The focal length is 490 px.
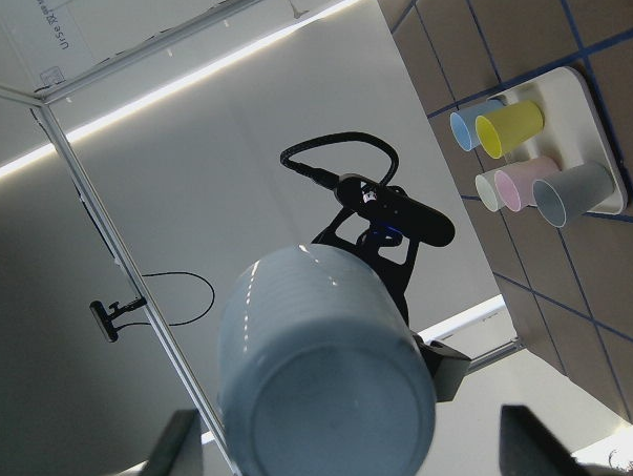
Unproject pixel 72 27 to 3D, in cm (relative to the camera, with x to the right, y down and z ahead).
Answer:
(-118.7, -102.4, 236.9)

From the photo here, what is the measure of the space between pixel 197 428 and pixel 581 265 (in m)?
0.896

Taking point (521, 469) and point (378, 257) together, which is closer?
point (521, 469)

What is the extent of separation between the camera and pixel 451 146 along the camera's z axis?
4.094 ft

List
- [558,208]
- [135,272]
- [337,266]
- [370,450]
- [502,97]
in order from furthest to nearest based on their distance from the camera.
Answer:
1. [135,272]
2. [502,97]
3. [558,208]
4. [337,266]
5. [370,450]

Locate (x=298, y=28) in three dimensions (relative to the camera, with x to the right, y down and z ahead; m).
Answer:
(-0.088, -1.033, 2.424)

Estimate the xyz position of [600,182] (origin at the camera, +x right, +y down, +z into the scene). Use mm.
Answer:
(393, -77, 677)

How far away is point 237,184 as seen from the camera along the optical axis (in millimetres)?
2512

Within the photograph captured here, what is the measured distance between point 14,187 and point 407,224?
2.645 metres

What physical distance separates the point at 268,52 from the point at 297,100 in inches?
10.78

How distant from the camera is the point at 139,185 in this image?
98.45 inches

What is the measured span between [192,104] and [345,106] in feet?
2.531

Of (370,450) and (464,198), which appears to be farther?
(464,198)

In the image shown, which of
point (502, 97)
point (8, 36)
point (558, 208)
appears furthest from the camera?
point (8, 36)

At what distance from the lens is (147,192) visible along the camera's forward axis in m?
2.507

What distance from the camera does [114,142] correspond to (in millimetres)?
2469

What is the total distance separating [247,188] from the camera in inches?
99.08

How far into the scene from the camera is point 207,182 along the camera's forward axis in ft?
8.224

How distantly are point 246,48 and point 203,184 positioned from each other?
707 mm

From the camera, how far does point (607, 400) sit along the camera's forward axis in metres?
1.036

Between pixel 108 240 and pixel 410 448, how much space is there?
130.0 cm

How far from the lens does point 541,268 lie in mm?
1054

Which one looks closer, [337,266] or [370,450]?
[370,450]
